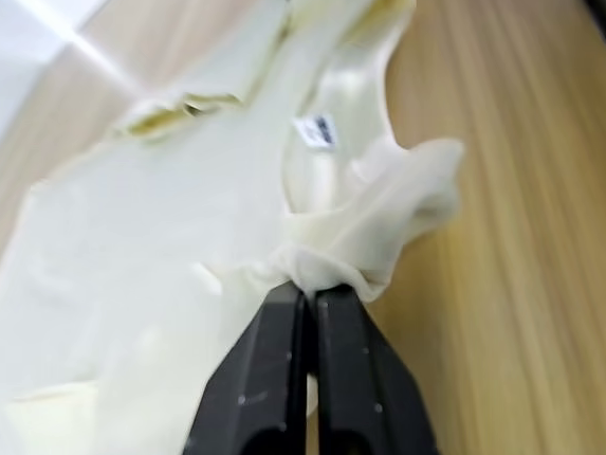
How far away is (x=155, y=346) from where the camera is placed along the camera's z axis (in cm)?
18.8

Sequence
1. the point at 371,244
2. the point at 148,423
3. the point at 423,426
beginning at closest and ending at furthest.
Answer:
the point at 423,426, the point at 371,244, the point at 148,423

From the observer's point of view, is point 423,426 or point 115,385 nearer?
point 423,426

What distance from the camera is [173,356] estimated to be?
7.03 inches

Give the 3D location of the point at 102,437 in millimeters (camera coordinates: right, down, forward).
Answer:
(-114, 119, 176)

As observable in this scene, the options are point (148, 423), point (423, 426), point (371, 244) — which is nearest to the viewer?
point (423, 426)

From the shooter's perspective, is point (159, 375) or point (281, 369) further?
point (159, 375)

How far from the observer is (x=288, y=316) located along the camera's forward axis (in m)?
0.070

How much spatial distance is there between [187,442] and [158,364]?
150 mm

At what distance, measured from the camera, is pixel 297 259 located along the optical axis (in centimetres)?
8.1

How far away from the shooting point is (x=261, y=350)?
0.209 feet

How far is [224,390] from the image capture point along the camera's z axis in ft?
0.192

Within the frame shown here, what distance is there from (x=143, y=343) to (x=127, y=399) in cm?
3.1

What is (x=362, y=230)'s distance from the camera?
0.086m

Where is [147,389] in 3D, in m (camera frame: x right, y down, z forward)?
(-0.088, 0.092, 0.177)

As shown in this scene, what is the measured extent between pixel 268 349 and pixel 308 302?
0.018m

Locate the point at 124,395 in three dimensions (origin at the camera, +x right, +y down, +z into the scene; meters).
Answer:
(-0.105, 0.099, 0.184)

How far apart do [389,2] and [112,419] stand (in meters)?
0.298

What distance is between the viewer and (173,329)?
187mm

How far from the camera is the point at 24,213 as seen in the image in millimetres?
419

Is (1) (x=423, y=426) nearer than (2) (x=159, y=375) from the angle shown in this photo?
Yes

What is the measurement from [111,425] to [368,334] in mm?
189

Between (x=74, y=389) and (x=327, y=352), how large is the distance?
0.228 meters
